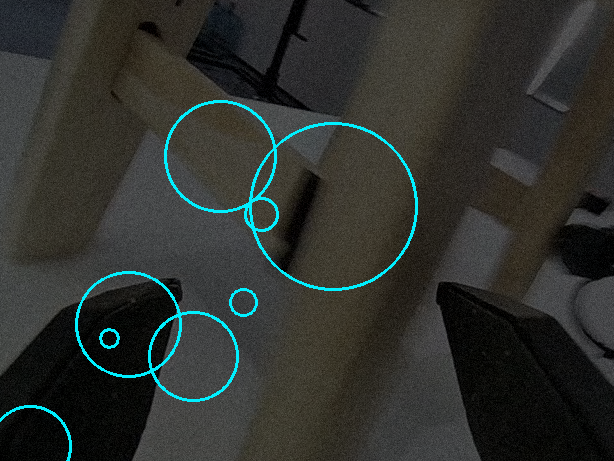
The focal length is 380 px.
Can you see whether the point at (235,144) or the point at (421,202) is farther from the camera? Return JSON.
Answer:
{"estimate": "point at (235,144)"}
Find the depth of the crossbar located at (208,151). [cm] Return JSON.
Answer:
{"estimate_cm": 14}
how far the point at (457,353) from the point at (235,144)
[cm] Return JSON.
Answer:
{"estimate_cm": 9}
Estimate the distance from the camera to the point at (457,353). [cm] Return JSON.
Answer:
{"estimate_cm": 8}
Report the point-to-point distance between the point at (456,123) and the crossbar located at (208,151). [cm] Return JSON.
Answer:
{"estimate_cm": 9}
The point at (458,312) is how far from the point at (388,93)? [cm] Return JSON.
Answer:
{"estimate_cm": 5}
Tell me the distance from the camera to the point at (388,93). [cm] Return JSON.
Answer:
{"estimate_cm": 8}
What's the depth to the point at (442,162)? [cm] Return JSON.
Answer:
{"estimate_cm": 8}
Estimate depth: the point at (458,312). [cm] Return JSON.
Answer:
{"estimate_cm": 9}
